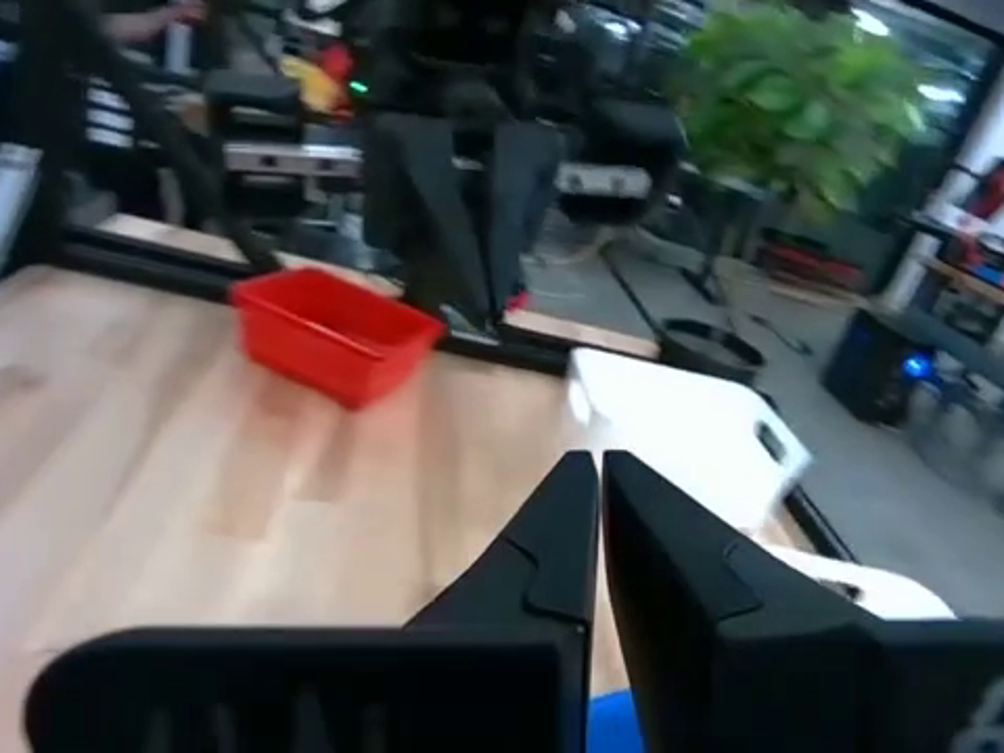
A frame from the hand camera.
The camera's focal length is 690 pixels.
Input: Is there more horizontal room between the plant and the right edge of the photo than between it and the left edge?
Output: No.
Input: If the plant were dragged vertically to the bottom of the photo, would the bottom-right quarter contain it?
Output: Yes.
